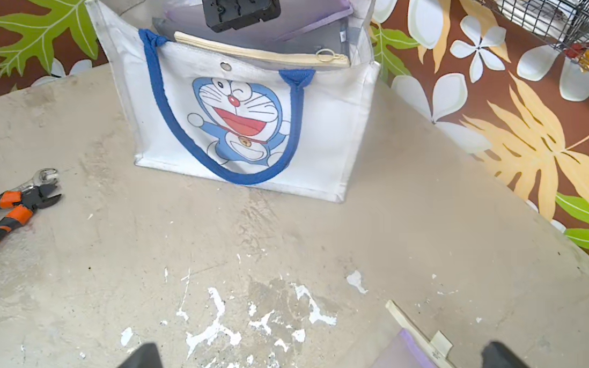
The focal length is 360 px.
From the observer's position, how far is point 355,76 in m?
0.370

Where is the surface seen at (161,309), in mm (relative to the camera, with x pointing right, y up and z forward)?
(-153, -135, 445)

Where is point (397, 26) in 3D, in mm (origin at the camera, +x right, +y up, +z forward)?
(198, 282, 661)

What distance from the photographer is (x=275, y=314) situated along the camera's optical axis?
0.451 meters

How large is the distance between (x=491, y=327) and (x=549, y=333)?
8.0cm

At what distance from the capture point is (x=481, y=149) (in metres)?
0.627

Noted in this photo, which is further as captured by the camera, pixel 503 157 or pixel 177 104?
pixel 503 157

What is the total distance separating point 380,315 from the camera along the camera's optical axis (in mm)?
458

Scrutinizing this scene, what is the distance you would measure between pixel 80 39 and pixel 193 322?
541mm

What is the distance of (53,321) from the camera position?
43.1 centimetres

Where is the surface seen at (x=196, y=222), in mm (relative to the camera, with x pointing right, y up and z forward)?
(-132, -48, 510)

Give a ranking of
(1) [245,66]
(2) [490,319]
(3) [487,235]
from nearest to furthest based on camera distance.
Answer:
(1) [245,66] < (2) [490,319] < (3) [487,235]

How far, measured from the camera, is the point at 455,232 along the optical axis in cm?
53.6

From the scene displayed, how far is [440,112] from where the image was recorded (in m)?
0.666

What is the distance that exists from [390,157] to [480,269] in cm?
21.4

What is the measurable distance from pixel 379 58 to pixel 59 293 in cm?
64.5

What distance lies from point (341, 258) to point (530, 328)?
258 mm

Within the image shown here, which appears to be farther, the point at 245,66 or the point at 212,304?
the point at 212,304

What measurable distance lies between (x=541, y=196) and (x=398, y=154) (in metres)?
0.242

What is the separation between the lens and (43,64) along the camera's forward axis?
0.672 meters

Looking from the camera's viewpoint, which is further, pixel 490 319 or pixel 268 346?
pixel 490 319

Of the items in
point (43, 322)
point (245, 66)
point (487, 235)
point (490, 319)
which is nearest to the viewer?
point (245, 66)

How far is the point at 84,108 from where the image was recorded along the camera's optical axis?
0.612 m
